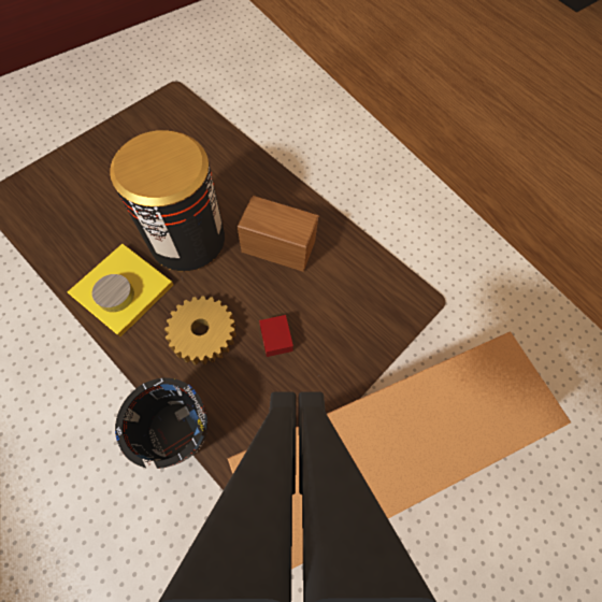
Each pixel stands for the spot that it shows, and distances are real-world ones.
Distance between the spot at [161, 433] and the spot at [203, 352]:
7.3 cm
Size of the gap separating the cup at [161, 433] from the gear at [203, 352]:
2.8 cm
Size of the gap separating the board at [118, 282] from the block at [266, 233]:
7.3 cm
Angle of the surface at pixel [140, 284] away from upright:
90°
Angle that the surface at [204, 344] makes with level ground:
0°
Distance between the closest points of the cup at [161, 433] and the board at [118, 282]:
7.3 cm
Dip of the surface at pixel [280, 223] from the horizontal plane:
0°
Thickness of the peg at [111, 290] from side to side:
3.3 cm
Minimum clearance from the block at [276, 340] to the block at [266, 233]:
5.5 cm
